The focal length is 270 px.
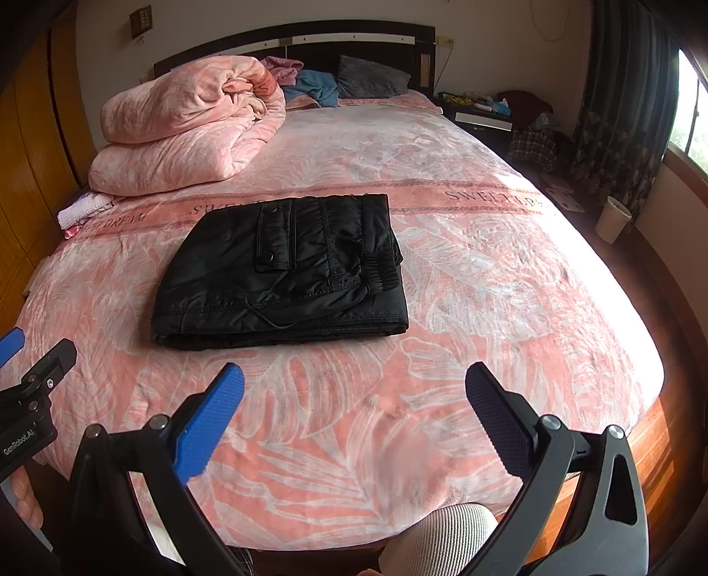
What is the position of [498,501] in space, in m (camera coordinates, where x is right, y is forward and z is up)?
(0.151, 0.190, -0.221)

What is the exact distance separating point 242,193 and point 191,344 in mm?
413

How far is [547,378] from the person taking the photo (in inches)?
10.85

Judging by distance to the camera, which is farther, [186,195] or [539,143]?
[539,143]

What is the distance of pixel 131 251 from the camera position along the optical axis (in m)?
0.451

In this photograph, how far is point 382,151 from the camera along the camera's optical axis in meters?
0.719

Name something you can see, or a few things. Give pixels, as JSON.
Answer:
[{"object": "bin", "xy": [613, 219]}]

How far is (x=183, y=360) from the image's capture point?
0.301 meters

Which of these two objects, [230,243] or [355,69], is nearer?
[230,243]

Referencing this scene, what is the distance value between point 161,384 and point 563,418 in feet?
1.706

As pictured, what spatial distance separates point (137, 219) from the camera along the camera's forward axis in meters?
0.534

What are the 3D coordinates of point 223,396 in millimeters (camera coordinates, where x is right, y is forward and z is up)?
(-53, 93, -42)

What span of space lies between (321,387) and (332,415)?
36 mm

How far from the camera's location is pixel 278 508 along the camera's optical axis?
0.618 feet

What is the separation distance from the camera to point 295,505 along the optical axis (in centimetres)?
19.2

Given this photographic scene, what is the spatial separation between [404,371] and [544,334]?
22.0cm

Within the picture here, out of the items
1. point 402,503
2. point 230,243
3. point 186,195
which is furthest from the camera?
point 186,195

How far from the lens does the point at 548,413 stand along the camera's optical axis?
24.4cm
